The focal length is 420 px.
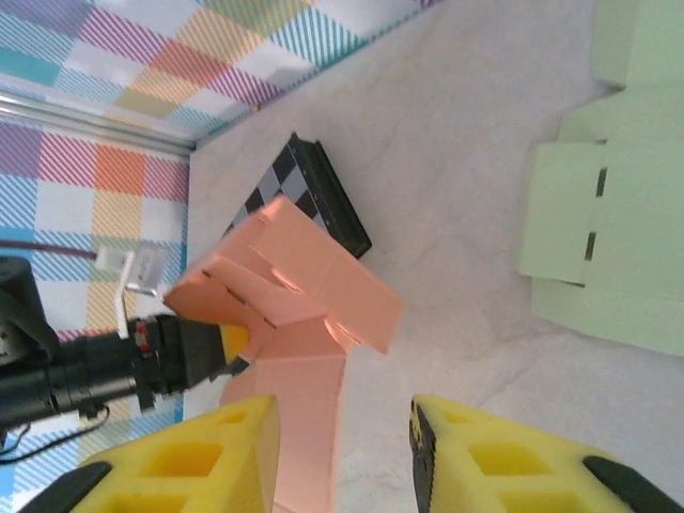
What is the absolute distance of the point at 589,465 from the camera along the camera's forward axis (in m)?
0.061

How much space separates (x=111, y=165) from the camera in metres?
0.808

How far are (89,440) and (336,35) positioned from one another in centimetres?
79.0

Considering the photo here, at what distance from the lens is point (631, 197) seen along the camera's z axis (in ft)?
0.910

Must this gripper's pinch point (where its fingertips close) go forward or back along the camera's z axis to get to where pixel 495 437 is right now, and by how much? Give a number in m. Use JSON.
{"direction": "back", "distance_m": 0.023}

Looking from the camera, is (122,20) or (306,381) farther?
(122,20)

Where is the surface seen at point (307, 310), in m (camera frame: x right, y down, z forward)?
(-0.024, 0.042, 0.337)

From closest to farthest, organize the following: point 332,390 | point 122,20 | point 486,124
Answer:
1. point 332,390
2. point 486,124
3. point 122,20

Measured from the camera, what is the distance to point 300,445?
265 millimetres

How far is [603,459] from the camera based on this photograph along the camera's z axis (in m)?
0.063

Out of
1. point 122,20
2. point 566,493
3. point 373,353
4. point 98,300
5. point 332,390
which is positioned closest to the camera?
point 566,493

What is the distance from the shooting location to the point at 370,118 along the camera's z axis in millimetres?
493

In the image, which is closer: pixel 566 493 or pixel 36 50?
pixel 566 493

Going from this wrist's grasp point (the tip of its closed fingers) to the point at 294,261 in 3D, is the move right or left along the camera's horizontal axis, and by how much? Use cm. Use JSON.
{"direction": "left", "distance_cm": 2.4}

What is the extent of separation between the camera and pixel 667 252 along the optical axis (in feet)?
0.857

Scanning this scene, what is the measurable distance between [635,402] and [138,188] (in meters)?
0.855

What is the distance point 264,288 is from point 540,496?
29.1cm

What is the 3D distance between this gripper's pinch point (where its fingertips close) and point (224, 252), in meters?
0.176

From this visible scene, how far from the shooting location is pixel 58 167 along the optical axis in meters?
0.746

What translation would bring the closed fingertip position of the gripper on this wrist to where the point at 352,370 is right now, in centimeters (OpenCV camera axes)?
(1.6, 9.5, 39.3)

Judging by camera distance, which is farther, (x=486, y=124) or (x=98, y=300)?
(x=98, y=300)

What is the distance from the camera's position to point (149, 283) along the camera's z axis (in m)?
0.338

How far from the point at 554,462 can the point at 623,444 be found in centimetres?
30.1

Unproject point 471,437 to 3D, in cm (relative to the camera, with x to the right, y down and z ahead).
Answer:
(2.3, 3.0, 7.0)

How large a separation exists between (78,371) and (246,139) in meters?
0.483

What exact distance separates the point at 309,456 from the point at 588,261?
23.1 centimetres

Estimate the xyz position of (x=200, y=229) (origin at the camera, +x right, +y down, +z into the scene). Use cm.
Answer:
(-26.2, -5.5, 80.4)
